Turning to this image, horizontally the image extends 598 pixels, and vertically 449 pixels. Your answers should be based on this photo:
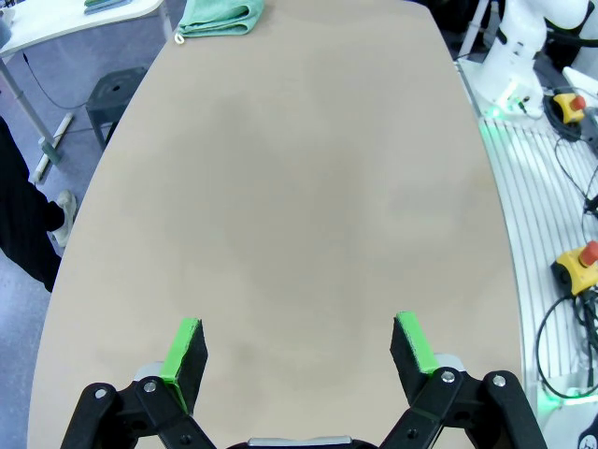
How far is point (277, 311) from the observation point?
0.358m

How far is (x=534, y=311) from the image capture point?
1.604 feet

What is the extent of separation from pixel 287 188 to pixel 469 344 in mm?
293

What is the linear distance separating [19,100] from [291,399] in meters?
1.983

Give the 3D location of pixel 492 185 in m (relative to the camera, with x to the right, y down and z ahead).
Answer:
(0.286, -0.066, 0.438)

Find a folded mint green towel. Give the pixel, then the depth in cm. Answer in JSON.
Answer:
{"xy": [220, 15], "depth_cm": 60.3}

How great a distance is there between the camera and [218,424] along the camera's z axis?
301 millimetres

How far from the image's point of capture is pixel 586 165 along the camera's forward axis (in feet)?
2.154

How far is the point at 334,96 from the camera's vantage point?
0.512m

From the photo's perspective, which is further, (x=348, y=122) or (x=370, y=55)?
(x=370, y=55)

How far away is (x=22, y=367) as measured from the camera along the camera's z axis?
3.553 ft

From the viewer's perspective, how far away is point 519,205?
589 mm

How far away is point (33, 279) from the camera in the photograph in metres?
1.277

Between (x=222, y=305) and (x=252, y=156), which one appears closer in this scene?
(x=222, y=305)

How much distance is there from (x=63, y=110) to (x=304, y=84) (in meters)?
2.103

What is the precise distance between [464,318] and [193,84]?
1.789 feet

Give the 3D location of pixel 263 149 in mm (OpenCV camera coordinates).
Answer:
(-46, -113, 460)

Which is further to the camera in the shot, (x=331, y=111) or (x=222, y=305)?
(x=331, y=111)
